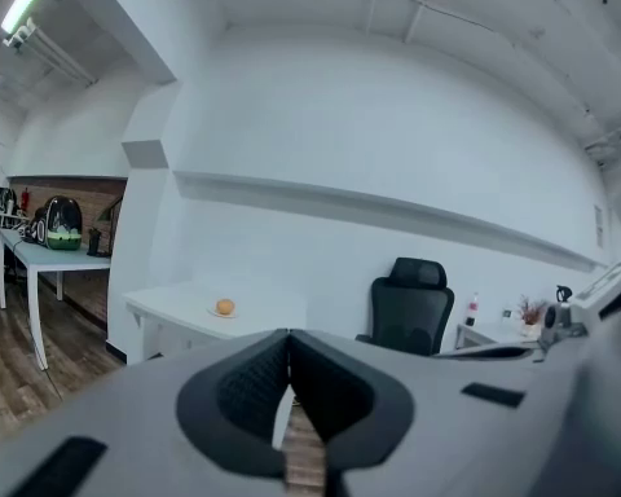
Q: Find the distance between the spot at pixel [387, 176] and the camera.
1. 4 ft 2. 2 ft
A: 1
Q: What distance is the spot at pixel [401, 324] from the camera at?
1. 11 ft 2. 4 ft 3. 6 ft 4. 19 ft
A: 2
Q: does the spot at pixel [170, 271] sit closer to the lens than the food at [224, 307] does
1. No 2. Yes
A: 1
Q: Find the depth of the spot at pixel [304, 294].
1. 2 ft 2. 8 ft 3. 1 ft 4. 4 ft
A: 4
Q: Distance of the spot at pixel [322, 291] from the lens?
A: 4 ft
